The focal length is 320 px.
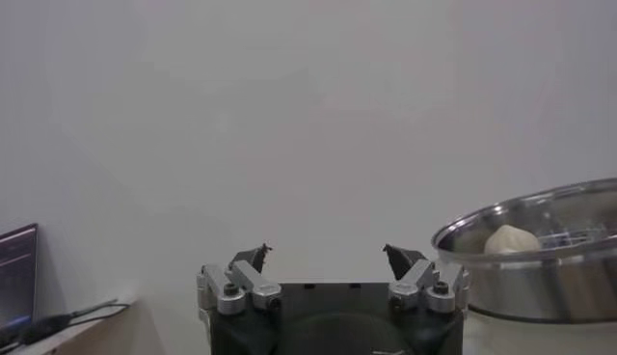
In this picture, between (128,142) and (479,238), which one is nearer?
(479,238)

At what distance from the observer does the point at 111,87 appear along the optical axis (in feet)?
2.40

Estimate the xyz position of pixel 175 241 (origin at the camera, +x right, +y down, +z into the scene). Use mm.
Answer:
(-310, 145, 731)

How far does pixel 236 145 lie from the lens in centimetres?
71.7

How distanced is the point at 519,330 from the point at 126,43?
0.89 m

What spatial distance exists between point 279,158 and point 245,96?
0.16 meters

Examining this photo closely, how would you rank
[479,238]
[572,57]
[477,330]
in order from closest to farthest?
[477,330] → [479,238] → [572,57]

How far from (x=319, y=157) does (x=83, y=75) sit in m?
0.58

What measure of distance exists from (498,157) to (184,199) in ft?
2.38

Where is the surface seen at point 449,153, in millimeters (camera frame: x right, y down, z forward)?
(318, -57, 719)

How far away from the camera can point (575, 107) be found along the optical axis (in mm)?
698

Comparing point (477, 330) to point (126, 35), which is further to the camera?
point (126, 35)

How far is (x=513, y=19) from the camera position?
70.0 cm

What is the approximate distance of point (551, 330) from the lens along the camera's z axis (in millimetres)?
313

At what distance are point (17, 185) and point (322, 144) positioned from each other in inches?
28.97

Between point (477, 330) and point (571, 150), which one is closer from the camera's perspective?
point (477, 330)

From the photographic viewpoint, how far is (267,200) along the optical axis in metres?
0.72

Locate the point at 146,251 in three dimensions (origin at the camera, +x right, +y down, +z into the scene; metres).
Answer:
(-0.383, 0.169, 0.736)

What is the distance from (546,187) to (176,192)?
0.83m

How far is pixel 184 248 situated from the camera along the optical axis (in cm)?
73.0

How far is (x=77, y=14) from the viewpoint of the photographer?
731mm

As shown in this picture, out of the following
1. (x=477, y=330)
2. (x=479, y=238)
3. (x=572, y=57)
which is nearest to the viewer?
(x=477, y=330)

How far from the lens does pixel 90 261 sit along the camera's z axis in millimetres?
747
